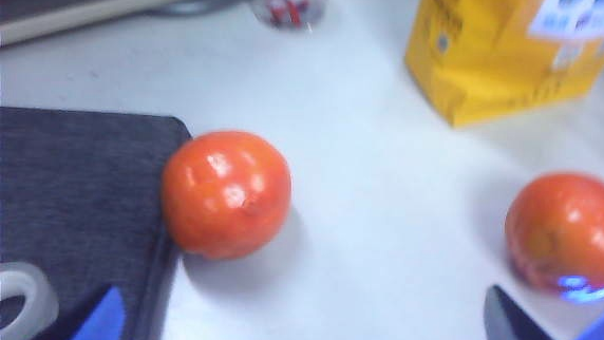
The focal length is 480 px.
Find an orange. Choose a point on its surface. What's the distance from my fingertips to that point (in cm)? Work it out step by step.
Where the fingertips would meet: at (300, 291), depth ≈ 9.5 cm
Orange: at (576, 234), depth ≈ 26.6 cm
Forward = object depth - fingertip depth = 26.6 - 9.5 = 17.1 cm
Right of the fingertips ≈ 13.6 cm
Down from the fingertips ≈ 3.7 cm
Total distance = sqrt(forward^2 + right^2 + down^2) = sqrt(17.1^2 + 13.6^2 + 3.7^2) = 22.2 cm
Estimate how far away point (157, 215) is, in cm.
29.6
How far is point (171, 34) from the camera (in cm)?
45.6
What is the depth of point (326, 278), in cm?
30.4
